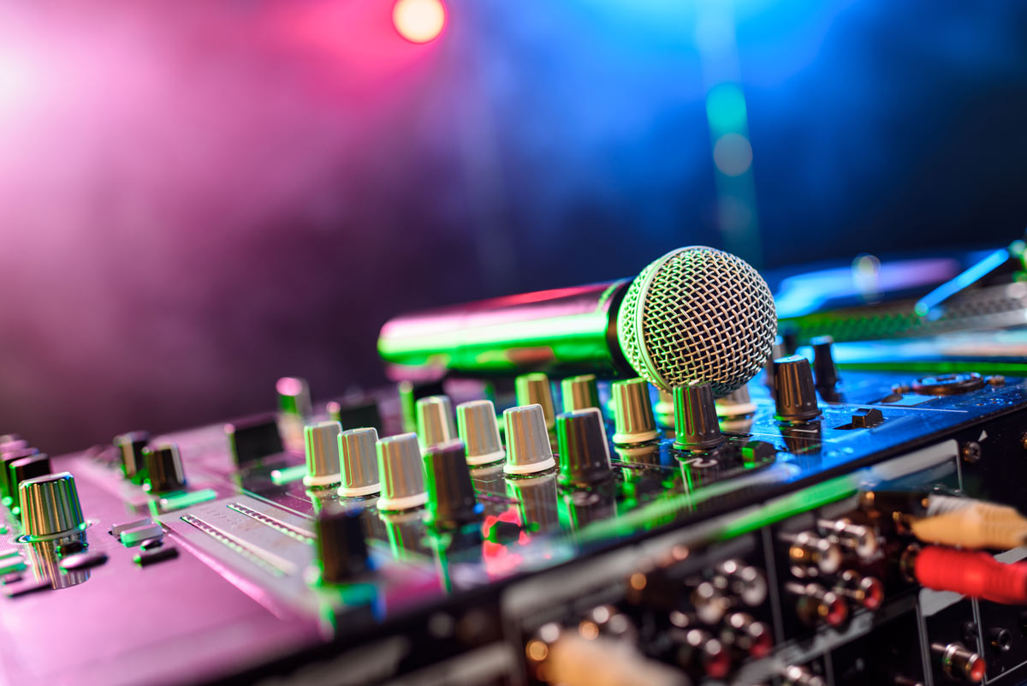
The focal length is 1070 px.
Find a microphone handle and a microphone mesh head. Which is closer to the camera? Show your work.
Microphone handle: pixel (509, 336), depth ≈ 41.0 cm
Microphone mesh head: pixel (697, 321), depth ≈ 32.1 cm
Comparison: 32.1 < 41.0
Closer: microphone mesh head
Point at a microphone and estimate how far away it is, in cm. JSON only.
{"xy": [602, 329], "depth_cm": 35.2}
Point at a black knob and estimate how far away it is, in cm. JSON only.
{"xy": [448, 484], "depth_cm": 27.1}
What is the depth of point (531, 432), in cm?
30.4
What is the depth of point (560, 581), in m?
0.234
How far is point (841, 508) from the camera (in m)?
0.272
